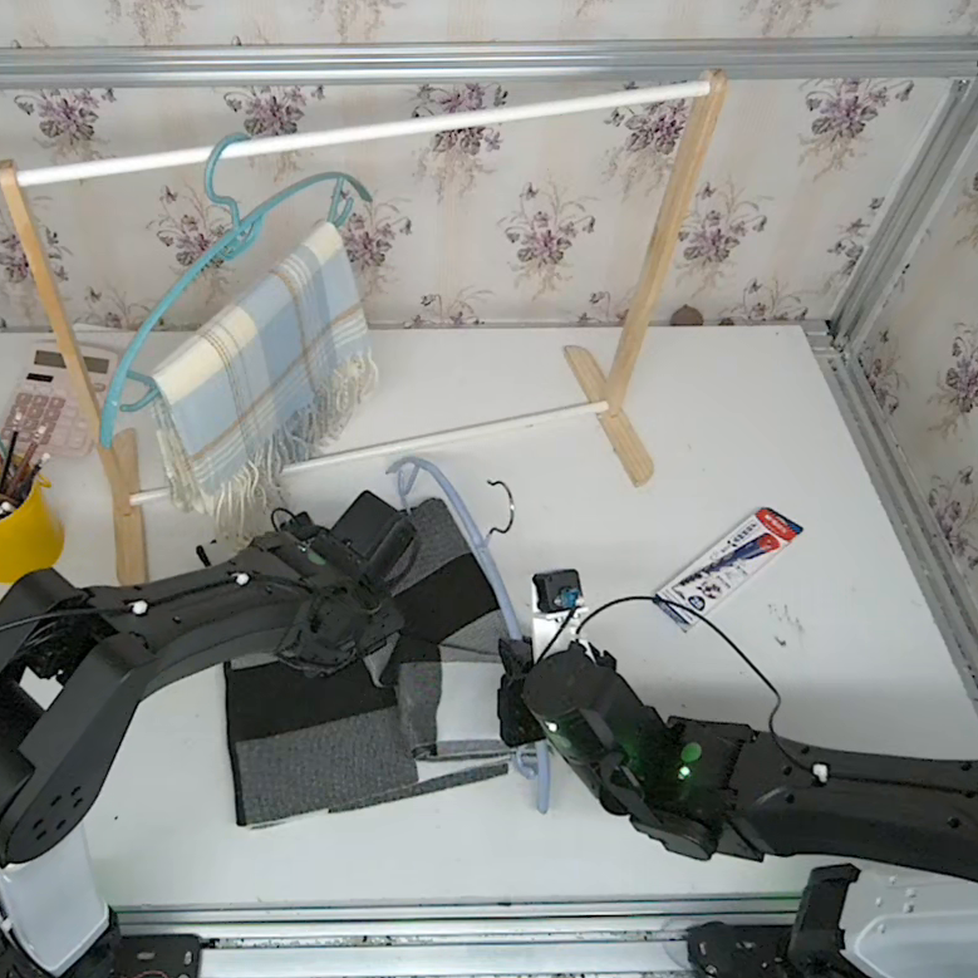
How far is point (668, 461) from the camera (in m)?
1.09
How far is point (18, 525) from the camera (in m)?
0.92
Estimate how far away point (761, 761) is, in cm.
58.8
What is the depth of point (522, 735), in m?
0.76
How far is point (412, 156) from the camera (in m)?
1.09
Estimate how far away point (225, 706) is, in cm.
89.1
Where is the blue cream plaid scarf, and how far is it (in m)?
(275, 387), 0.915 m
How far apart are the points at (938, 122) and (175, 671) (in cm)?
101.7
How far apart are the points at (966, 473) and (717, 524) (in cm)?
29.8
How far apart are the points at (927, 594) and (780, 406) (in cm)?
27.8
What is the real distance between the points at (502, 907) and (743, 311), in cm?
83.7
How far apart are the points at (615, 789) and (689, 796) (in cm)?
4.9
